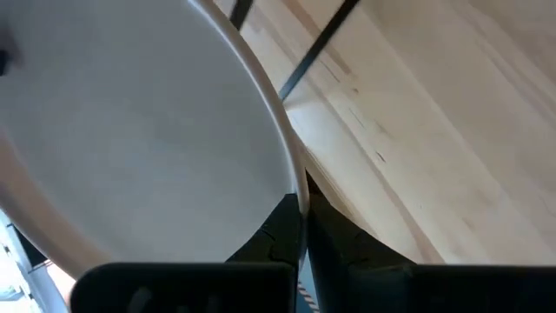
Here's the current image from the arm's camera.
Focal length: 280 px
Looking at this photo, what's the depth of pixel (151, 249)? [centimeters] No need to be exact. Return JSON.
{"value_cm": 16}
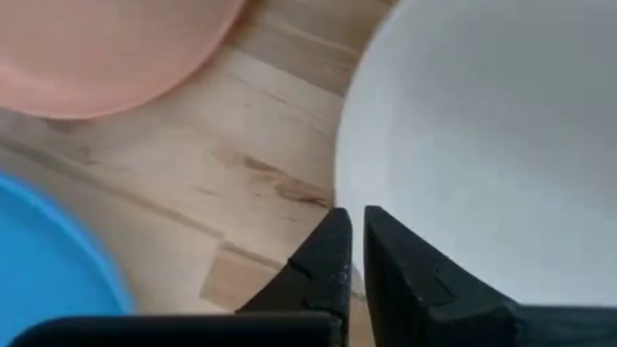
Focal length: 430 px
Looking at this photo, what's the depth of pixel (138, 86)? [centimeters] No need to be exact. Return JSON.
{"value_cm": 20}
